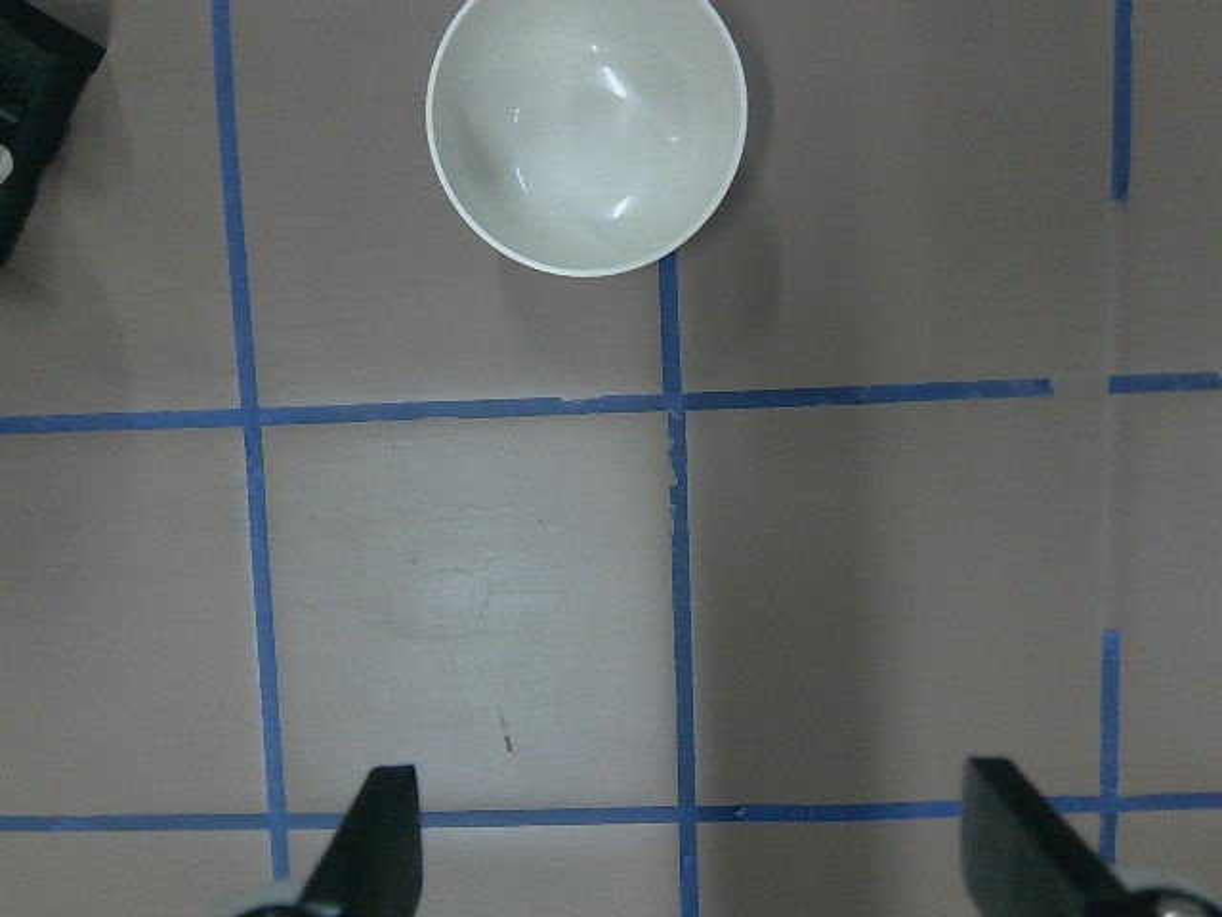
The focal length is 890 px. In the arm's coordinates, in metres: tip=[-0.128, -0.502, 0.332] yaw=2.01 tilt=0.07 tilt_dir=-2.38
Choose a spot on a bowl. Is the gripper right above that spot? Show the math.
Bowl: at (587, 119)
Going straight down, the gripper lands at: (657, 537)
Gap right in the picture: about -0.033 m
Gap up in the picture: about 0.229 m
Picture right, in the arm's axes = (cos(yaw), sin(yaw)) = (cos(2.01), sin(2.01)) = (-0.425, 0.905)
Picture up, in the arm's axes = (-sin(yaw), cos(yaw)) = (-0.905, -0.425)
Move = gap right * picture right + gap up * picture up = -0.033 * (-0.425, 0.905) + 0.229 * (-0.905, -0.425) = (-0.193, -0.127) m
New position = tip + move = (-0.128, -0.502) + (-0.193, -0.127) = (-0.321, -0.629) m
Length of the move = sqrt((-0.193)^2 + (-0.127)^2) = 0.231 m
Lined up (within 0.02 m)? 0.231 >= 0.02, so no
